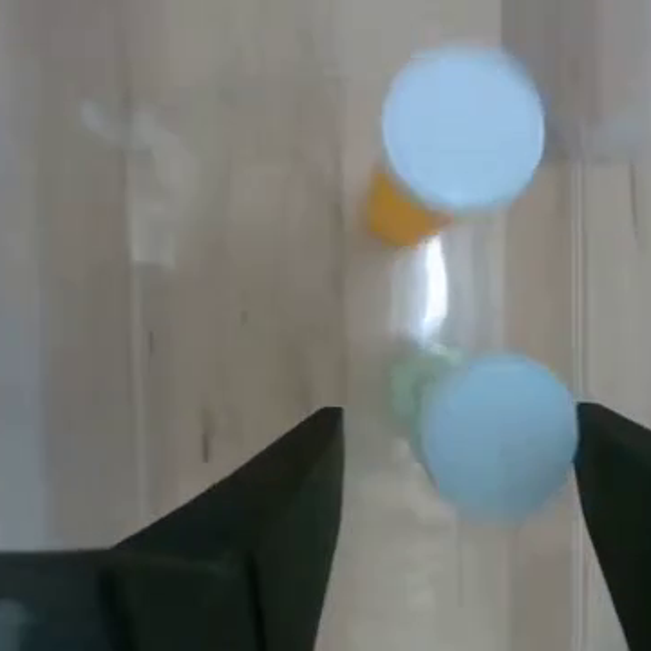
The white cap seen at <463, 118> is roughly 2.5 cm across.
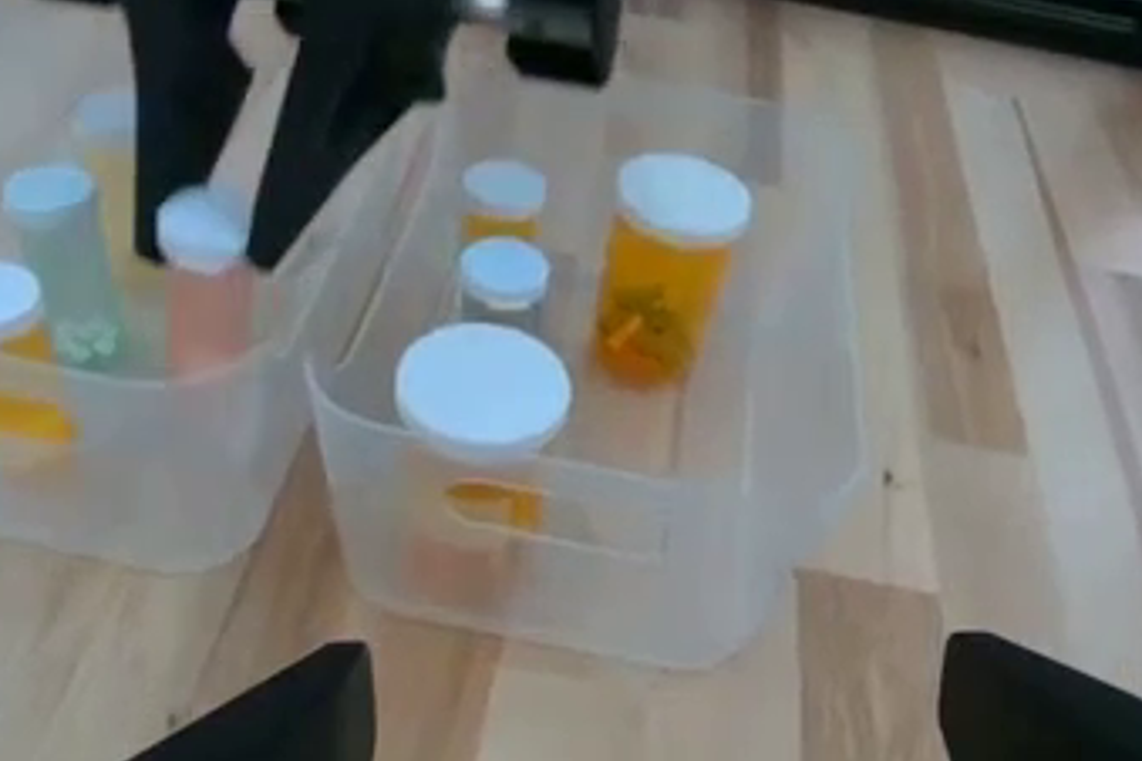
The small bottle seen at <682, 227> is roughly 3.9 cm across.
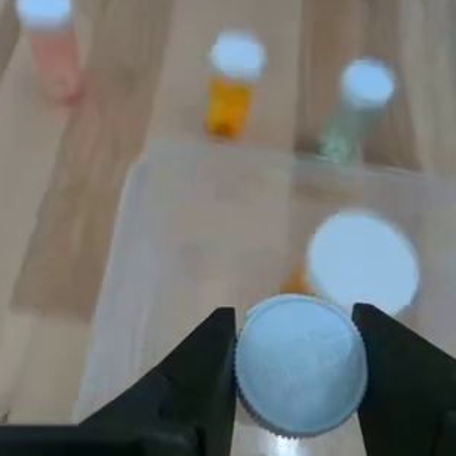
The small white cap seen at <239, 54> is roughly 2.7 cm across.
